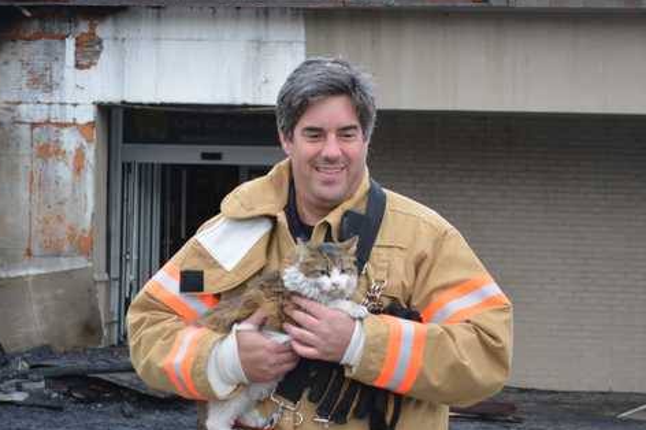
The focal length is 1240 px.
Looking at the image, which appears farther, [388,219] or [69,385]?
[69,385]

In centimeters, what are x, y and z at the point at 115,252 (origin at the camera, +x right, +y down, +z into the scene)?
(-249, 45, 1482)

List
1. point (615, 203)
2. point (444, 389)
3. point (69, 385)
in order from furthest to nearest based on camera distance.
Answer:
point (615, 203)
point (69, 385)
point (444, 389)

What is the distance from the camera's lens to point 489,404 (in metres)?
12.8

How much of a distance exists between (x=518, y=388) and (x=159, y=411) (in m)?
5.31

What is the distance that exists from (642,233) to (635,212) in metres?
0.26

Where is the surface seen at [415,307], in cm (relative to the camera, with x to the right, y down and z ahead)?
(22, 22, 290)

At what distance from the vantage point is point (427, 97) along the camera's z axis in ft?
44.1

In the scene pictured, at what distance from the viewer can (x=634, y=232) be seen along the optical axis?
585 inches

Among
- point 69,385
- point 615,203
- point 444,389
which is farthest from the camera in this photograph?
point 615,203

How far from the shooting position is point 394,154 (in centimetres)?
1502

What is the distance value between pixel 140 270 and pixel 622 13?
659 centimetres

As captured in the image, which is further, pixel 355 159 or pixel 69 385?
pixel 69 385

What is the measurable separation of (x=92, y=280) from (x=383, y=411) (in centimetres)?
1108

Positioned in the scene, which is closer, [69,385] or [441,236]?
[441,236]

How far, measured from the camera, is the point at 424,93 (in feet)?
44.1

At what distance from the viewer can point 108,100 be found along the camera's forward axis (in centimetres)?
1354

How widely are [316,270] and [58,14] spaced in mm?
11352

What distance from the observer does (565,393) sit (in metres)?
15.0

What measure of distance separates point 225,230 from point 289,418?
1.53ft

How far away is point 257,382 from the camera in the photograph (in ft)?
9.30

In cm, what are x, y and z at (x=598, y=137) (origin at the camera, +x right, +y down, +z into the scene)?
(331, -93, 1483)

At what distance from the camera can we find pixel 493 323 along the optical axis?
2.79 metres
